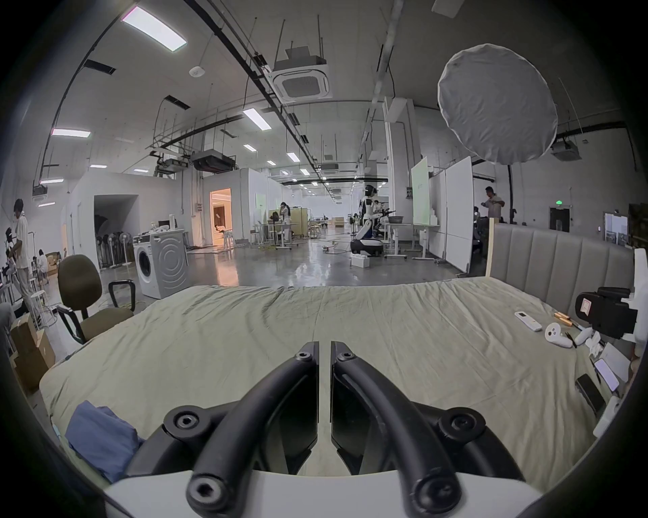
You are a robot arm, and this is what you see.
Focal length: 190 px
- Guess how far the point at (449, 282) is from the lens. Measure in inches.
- Approximately 37.8 in.
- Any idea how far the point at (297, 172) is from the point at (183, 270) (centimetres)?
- That's roughly 654.2 cm.
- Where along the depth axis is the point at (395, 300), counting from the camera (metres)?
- About 0.797 m from the camera.
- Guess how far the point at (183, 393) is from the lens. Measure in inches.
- Roughly 11.6 in from the viewpoint.
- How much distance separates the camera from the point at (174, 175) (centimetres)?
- Approximately 570.7 cm.
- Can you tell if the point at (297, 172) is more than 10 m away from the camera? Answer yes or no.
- no
